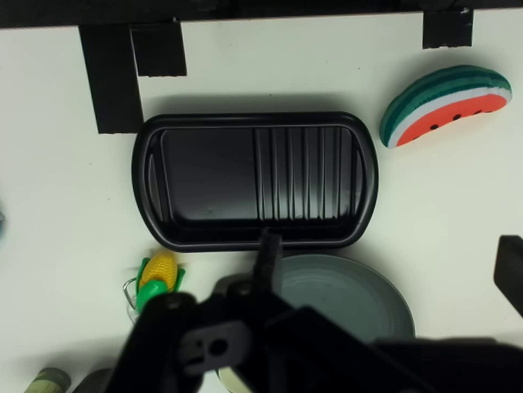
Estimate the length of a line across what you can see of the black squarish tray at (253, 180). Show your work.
Physical size ≈ 25.8 cm
Opposite edges: (132, 184), (378, 180)
Size in pixels = √((378 − 132)² + (184 − 180)²) = 246 px
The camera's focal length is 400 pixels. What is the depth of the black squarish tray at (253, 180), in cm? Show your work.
Distance = focal length × physical size ÷ size in pixels = 400 × 25.8 ÷ 246 = 42.0 cm
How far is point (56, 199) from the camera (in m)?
0.45
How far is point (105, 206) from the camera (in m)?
0.46
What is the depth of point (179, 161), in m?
0.44
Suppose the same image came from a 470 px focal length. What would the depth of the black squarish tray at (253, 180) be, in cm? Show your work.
Distance = focal length × physical size ÷ size in pixels = 470 × 25.8 ÷ 246 = 49.3 cm
